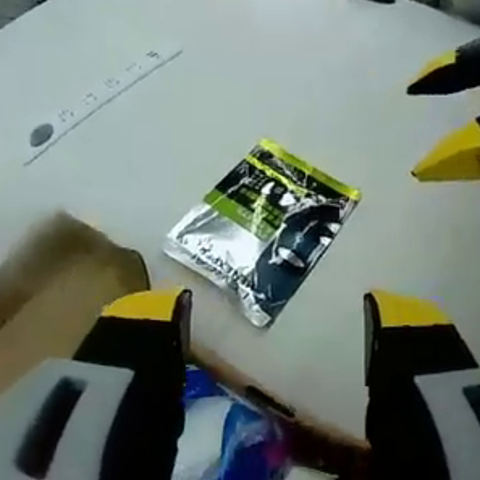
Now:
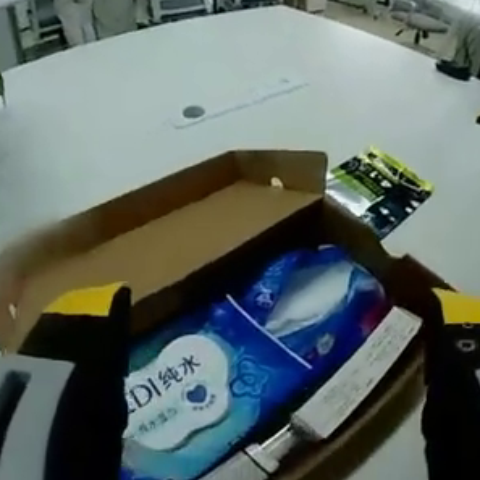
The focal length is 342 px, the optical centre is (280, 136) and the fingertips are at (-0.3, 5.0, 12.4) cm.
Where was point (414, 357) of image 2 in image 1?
out of view
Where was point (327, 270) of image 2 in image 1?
[190, 416]
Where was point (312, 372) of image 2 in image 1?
out of view
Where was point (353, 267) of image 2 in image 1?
[230, 404]
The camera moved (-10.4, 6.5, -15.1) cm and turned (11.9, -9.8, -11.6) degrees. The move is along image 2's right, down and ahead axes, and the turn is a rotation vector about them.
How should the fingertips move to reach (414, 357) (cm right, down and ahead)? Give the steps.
Match in image 1: out of view, so can't triangulate
Depth ≈ 18.8 cm
Right of the camera ≈ 9.4 cm
Down from the camera ≈ 15.5 cm
Offset = (right, down, depth) − fingertips = (9.4, 15.5, 18.8) − (-0.3, 5.0, 12.4) = (9.7, 10.5, 6.4) cm
Is that point where the fingertips would close? no
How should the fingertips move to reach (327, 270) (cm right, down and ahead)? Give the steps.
Match in image 1: (190, 416)
Lens distortion: too large to triangulate
Depth ≈ 26.8 cm
Right of the camera ≈ 3.9 cm
Down from the camera ≈ 11.2 cm
Offset = (right, down, depth) − fingertips = (3.9, 11.2, 26.8) − (-0.3, 5.0, 12.4) = (4.2, 6.2, 14.4) cm
Is that point where the fingertips would close? no
